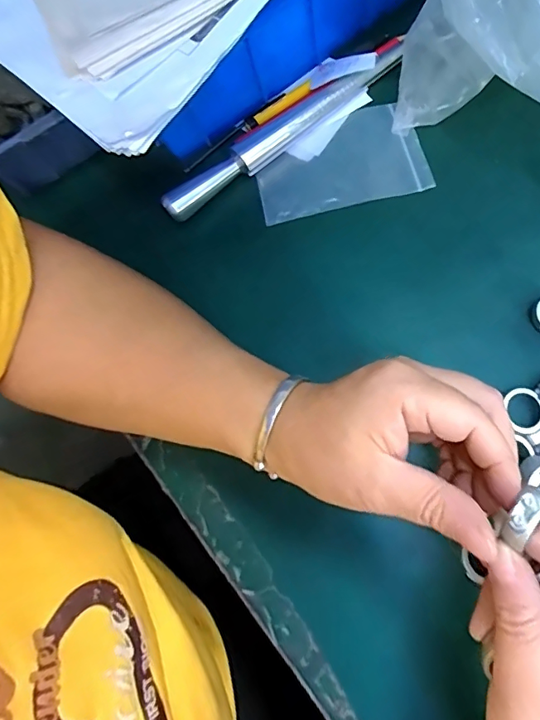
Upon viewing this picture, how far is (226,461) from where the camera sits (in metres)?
0.309

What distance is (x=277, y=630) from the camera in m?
0.290

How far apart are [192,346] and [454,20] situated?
23.4cm

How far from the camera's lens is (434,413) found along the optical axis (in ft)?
0.669

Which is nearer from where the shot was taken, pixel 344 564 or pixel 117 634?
pixel 117 634

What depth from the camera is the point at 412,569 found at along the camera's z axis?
27.7 cm

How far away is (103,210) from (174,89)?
137 mm

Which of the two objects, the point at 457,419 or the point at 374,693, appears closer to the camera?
the point at 457,419

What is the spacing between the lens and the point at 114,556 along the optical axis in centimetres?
26.4

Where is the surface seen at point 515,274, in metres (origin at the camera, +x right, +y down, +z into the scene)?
(0.166, -0.057, 0.293)

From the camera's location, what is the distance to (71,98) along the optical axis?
0.270 m

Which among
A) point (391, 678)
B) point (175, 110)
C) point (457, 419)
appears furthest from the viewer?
point (391, 678)

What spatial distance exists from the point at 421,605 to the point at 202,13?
0.347m

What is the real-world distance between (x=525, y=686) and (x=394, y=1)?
0.430 meters

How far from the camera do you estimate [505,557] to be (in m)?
0.202

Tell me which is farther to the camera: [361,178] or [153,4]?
[361,178]

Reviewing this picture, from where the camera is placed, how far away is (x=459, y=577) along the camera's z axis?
270 mm

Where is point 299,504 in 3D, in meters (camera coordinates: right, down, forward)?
(0.020, 0.077, 0.297)

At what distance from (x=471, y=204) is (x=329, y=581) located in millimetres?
249

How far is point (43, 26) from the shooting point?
0.272 meters

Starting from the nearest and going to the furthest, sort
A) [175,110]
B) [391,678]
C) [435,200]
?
[175,110], [391,678], [435,200]

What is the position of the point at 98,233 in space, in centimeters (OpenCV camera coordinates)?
(-12.2, -9.7, 35.9)

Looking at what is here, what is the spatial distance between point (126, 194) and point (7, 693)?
277mm
